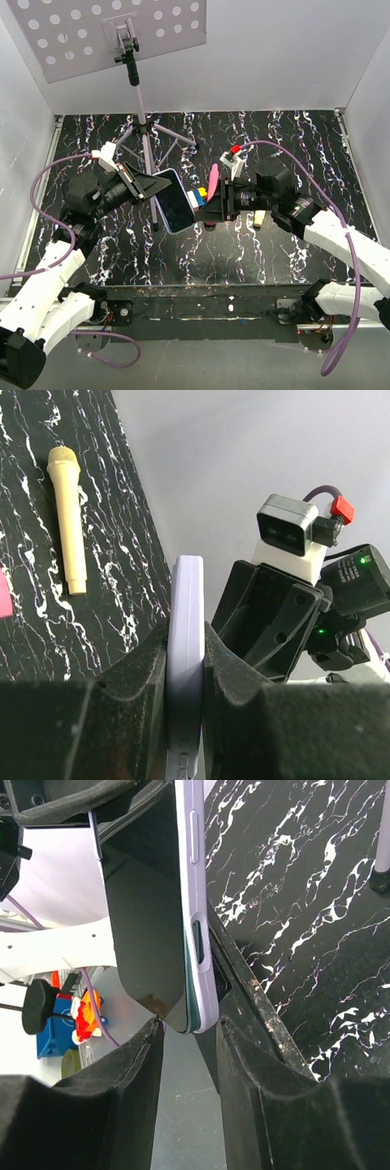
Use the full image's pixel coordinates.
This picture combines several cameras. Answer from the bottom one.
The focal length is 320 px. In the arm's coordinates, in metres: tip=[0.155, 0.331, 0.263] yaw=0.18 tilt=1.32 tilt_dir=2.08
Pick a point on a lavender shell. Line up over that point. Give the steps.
Lavender shell: pixel (194, 878)
Where the gripper would land: (192, 1023)
Error right in the picture ≈ 0.037 m
Error up in the picture ≈ 0.046 m
Picture right, in the arm's axes = (cos(yaw), sin(yaw)) = (cos(0.18), sin(0.18)) = (0.984, 0.179)
Picture up, in the arm's axes = (-sin(yaw), cos(yaw)) = (-0.179, 0.984)
Move = error right × picture right + error up × picture up = 0.037 × (0.984, 0.179) + 0.046 × (-0.179, 0.984) = (0.028, 0.052) m
Goal = tip + move = (0.155, 0.331) + (0.028, 0.052) = (0.183, 0.383) m
Distance to move = √(0.028² + 0.052²) = 0.059 m
Lined up before moving (within 0.02 m)? 0.059 ≥ 0.02, so no
